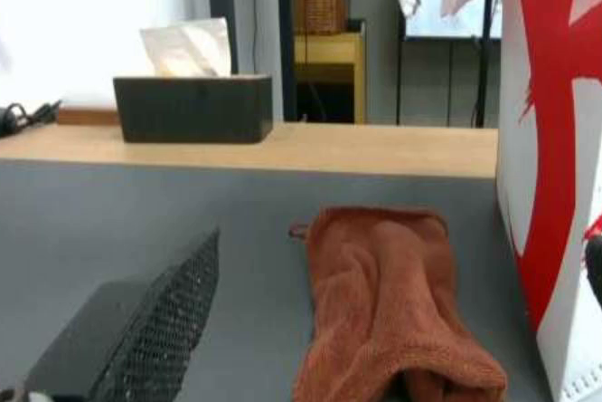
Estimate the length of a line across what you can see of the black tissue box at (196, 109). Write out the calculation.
Actual size ≈ 24.5 cm
Endpoints: (117, 109), (271, 109)
Size in the image = 271 - 117 = 154 px
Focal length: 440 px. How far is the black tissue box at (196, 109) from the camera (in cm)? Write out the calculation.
Depth = focal length × actual size / size in the image = 440 × 24.5 / 154 = 70.0 cm
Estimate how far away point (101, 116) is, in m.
0.85
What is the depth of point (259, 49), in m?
1.18
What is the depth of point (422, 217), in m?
0.38
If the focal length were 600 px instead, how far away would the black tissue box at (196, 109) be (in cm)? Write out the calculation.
Depth = focal length × actual size / size in the image = 600 × 24.5 / 154 = 95.5 cm
